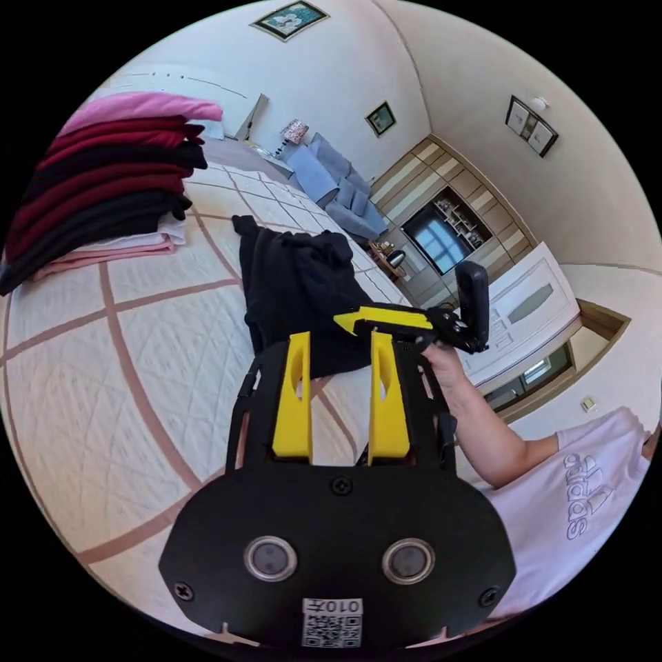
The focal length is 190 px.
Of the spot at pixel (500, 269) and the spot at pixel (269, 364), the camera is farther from the spot at pixel (500, 269).
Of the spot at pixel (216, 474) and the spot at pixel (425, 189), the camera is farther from the spot at pixel (425, 189).
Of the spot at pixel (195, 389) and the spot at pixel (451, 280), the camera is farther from the spot at pixel (451, 280).
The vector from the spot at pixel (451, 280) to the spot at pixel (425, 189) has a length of 188 centimetres.
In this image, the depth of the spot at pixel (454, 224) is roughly 300 centimetres.
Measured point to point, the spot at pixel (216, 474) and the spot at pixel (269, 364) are 13 centimetres apart.
